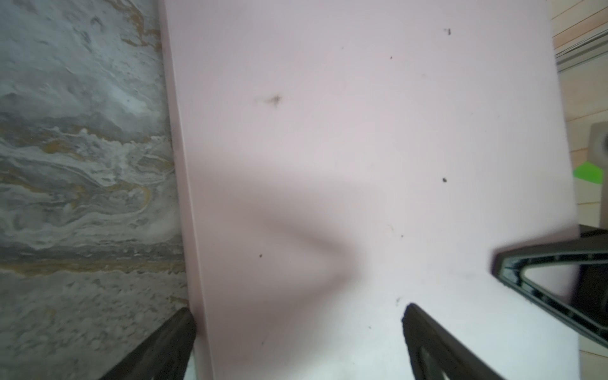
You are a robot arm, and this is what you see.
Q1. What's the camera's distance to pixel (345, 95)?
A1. About 12 cm.

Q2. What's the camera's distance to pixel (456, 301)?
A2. About 13 cm.

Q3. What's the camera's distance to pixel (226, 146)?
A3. About 11 cm.

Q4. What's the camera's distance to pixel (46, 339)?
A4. About 8 cm.

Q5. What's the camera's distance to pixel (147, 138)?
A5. About 11 cm.

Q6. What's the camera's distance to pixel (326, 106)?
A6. About 12 cm.

